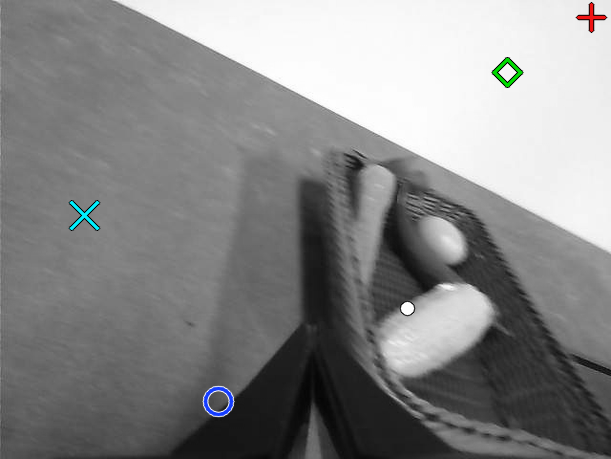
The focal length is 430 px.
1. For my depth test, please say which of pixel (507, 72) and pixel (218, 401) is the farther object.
pixel (507, 72)
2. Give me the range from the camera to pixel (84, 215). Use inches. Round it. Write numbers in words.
eleven inches
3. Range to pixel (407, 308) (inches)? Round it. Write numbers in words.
twelve inches
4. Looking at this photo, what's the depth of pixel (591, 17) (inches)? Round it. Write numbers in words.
twenty-six inches
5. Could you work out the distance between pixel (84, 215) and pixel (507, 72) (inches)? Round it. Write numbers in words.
twenty-six inches
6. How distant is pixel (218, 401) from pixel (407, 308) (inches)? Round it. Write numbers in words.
five inches
